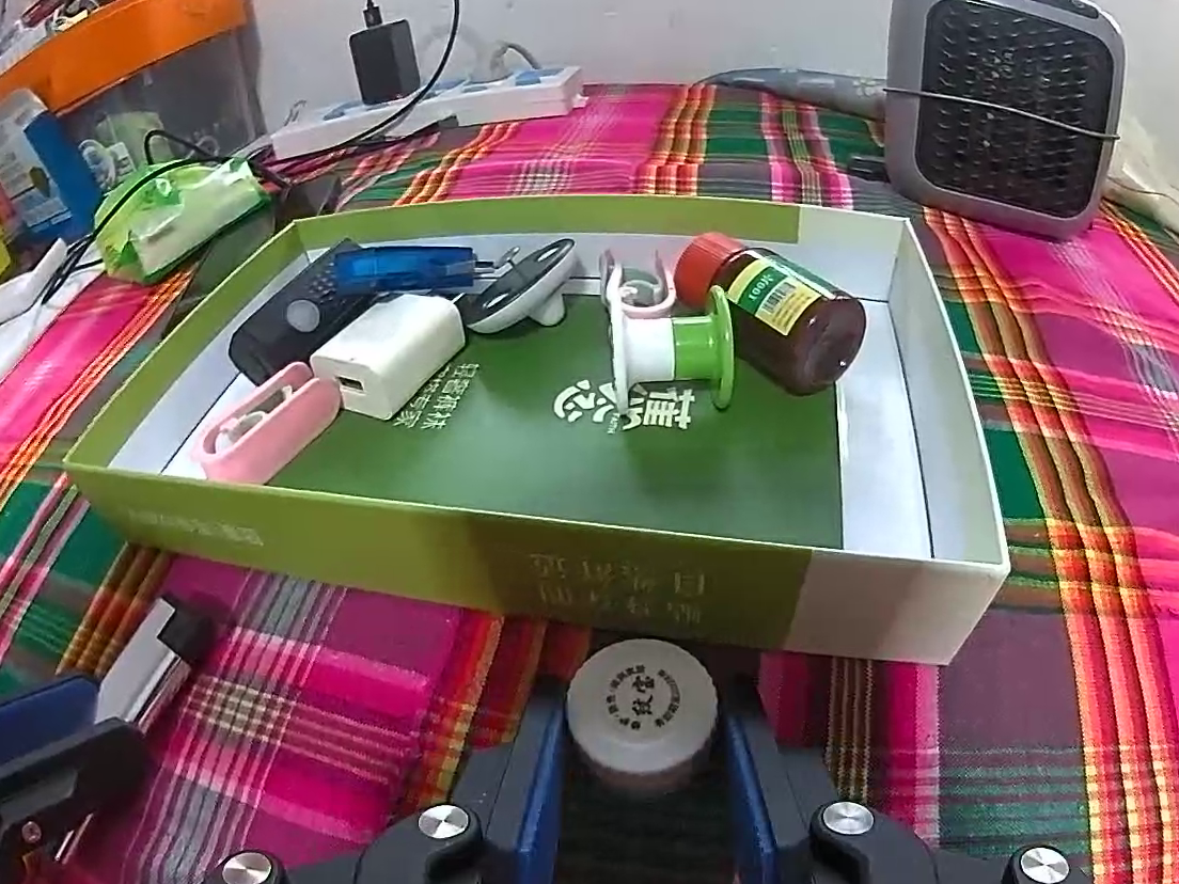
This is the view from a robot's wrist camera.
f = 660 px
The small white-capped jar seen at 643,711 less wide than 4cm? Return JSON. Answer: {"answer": true}
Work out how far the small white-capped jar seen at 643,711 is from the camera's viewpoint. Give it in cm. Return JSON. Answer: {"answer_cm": 10.8}
